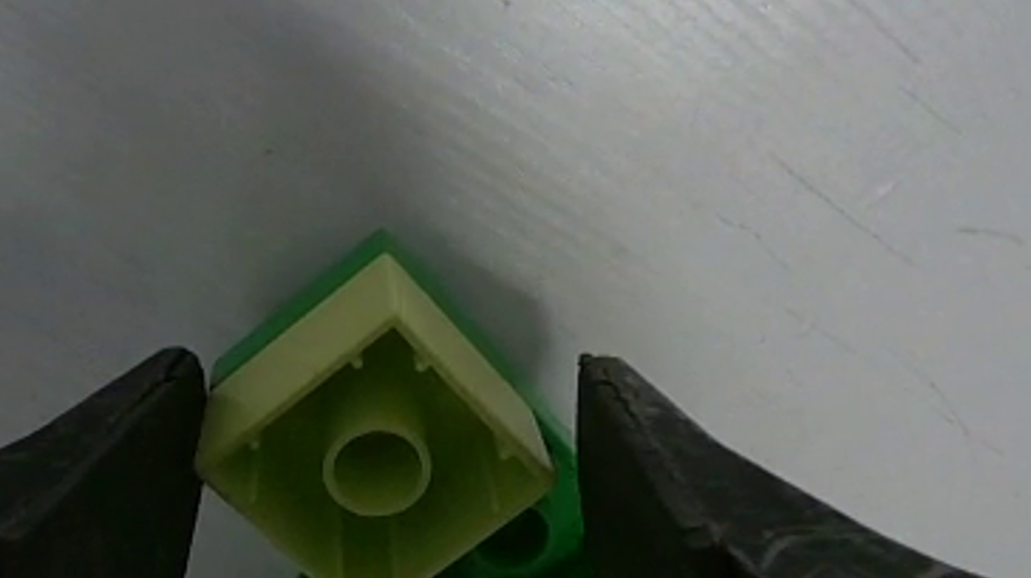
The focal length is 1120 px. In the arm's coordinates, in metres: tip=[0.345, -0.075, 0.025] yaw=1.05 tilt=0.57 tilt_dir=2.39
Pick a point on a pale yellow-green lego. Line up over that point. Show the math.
Pale yellow-green lego: at (378, 466)
Where the gripper would land: (386, 379)
Gap right in the image ≈ -0.002 m
Gap up in the image ≈ -0.006 m
Image right, in the arm's axes = (cos(yaw), sin(yaw)) = (cos(1.05), sin(1.05)) = (0.498, 0.867)
Image up, in the arm's axes = (-sin(yaw), cos(yaw)) = (-0.867, 0.498)
Move = gap right × image right + gap up × image up = -0.002 × (0.498, 0.867) + (-0.006) × (-0.867, 0.498) = (0.004, -0.005) m
Target = tip + move = (0.345, -0.075) + (0.004, -0.005) = (0.349, -0.080) m
Length of the move = √(0.004² + (-0.005)²) = 0.006 m
Lined up to begin with (within 0.02 m)? 0.006 < 0.02, so yes
